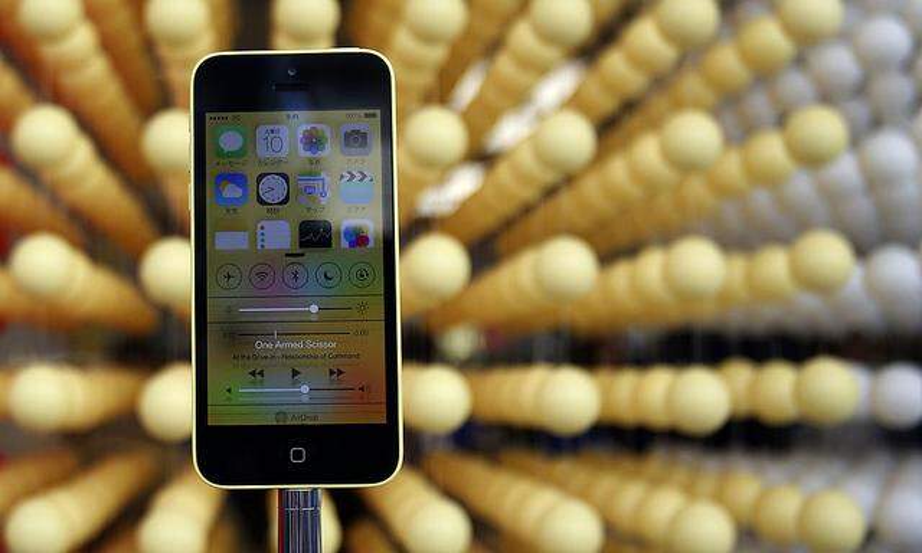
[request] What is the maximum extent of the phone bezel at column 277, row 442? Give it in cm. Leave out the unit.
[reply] 12.4
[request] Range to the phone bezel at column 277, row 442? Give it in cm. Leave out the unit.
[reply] 50.0
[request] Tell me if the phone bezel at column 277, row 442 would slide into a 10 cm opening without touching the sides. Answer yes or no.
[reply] yes
